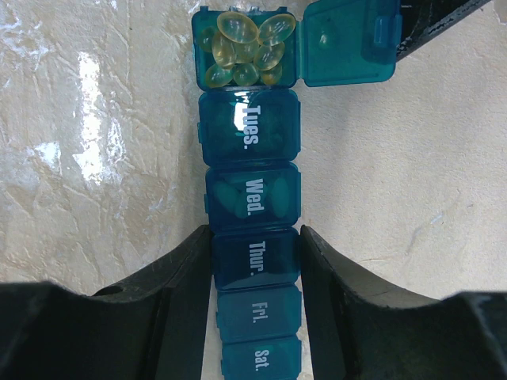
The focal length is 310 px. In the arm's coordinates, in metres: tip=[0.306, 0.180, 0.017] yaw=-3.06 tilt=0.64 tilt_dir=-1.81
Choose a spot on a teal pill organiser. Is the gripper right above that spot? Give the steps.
Teal pill organiser: at (273, 359)
Where the gripper would land: (256, 232)
Offset right in the image ≈ 0.006 m
Offset up in the image ≈ -0.063 m
Image right, in the arm's axes = (cos(yaw), sin(yaw)) = (cos(-3.06), sin(-3.06)) = (-0.997, -0.082)
Image up, in the arm's axes = (-sin(yaw), cos(yaw)) = (0.082, -0.997)
Move = offset right × image right + offset up × image up = 0.006 × (-0.997, -0.082) + (-0.063) × (0.082, -0.997) = (-0.011, 0.062) m
Goal = tip + move = (0.306, 0.180) + (-0.011, 0.062) = (0.295, 0.242) m
Distance to move = √((-0.011)² + 0.062²) = 0.063 m
Lined up (within 0.02 m)? 0.063 ≥ 0.02, so no
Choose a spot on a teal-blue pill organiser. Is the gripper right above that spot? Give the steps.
Teal-blue pill organiser: at (250, 259)
Where the gripper would land: (256, 232)
Offset right in the image ≈ -0.005 m
Offset up in the image ≈ -0.006 m
Image right, in the arm's axes = (cos(yaw), sin(yaw)) = (cos(-3.06), sin(-3.06)) = (-0.997, -0.082)
Image up, in the arm's axes = (-sin(yaw), cos(yaw)) = (0.082, -0.997)
Move = offset right × image right + offset up × image up = -0.005 × (-0.997, -0.082) + (-0.006) × (0.082, -0.997) = (0.004, 0.006) m
Goal = tip + move = (0.306, 0.180) + (0.004, 0.006) = (0.310, 0.186) m
Distance to move = √(0.004² + 0.006²) = 0.007 m
Lined up (within 0.02 m)? 0.007 < 0.02, so yes
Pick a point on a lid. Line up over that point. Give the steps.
Lid: at (349, 39)
Where the gripper would land: (256, 232)
Offset right in the image ≈ 0.022 m
Offset up in the image ≈ 0.078 m
Image right, in the arm's axes = (cos(yaw), sin(yaw)) = (cos(-3.06), sin(-3.06)) = (-0.997, -0.082)
Image up, in the arm's axes = (-sin(yaw), cos(yaw)) = (0.082, -0.997)
Move = offset right × image right + offset up × image up = 0.022 × (-0.997, -0.082) + 0.078 × (0.082, -0.997) = (-0.016, -0.080) m
Goal = tip + move = (0.306, 0.180) + (-0.016, -0.080) = (0.290, 0.100) m
Distance to move = √((-0.016)² + (-0.080)²) = 0.082 m
Already lined up (within 0.02 m)? 0.082 ≥ 0.02, so no
